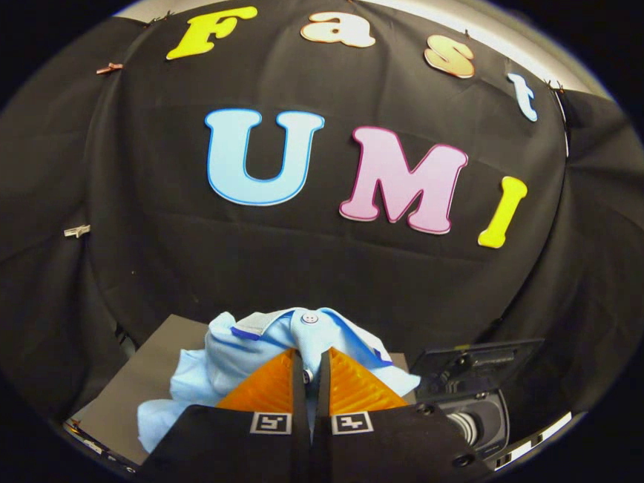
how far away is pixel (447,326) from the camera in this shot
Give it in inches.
33.3 inches.

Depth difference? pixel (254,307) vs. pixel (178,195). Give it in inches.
6.7 inches.

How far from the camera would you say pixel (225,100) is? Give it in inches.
20.4 inches.

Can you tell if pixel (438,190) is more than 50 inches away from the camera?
No.

